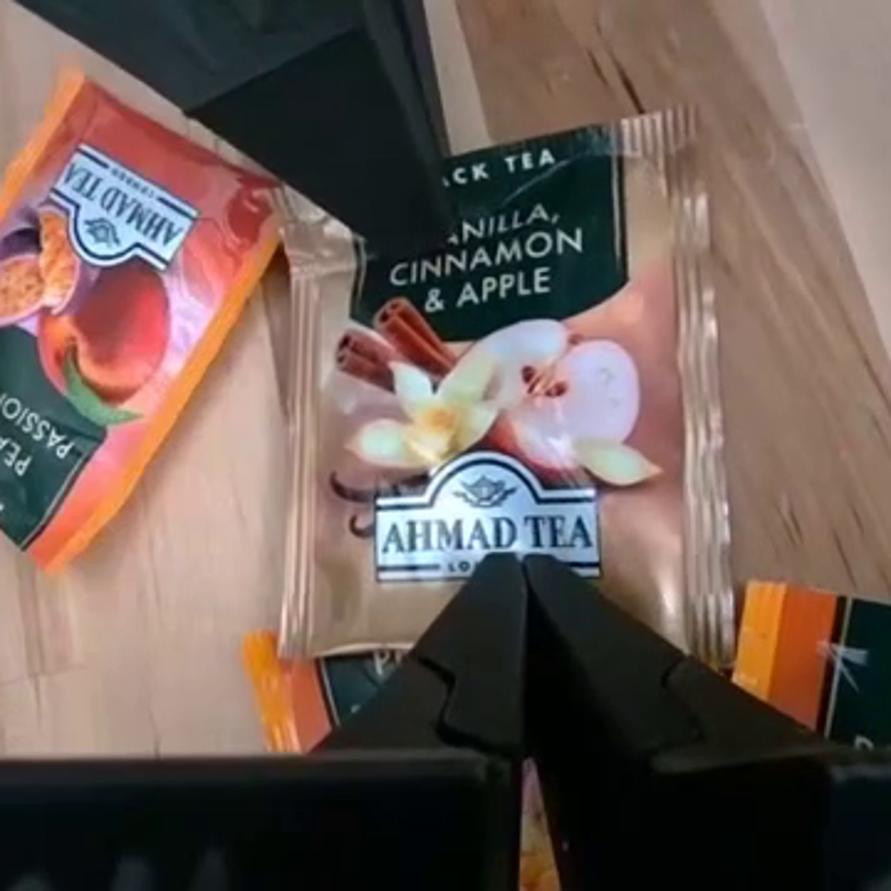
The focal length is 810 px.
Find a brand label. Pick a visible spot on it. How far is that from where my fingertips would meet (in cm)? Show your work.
Where the fingertips would meet: pixel (532, 582), depth ≈ 10.9 cm
Brand label: pixel (129, 219), depth ≈ 14.3 cm
Ahead = object depth - fingertip depth = 14.3 - 10.9 = 3.4 cm
Right of the fingertips ≈ -6.9 cm
Down from the fingertips ≈ -5.9 cm
Distance = √(ahead² + right² + down²) = √(3.4² + (-6.9)² + (-5.9)²) = 9.7 cm
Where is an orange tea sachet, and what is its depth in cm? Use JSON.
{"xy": [35, 382], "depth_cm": 14.3}
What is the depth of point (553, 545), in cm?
10.8
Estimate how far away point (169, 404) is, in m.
0.135
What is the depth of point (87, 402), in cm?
13.9
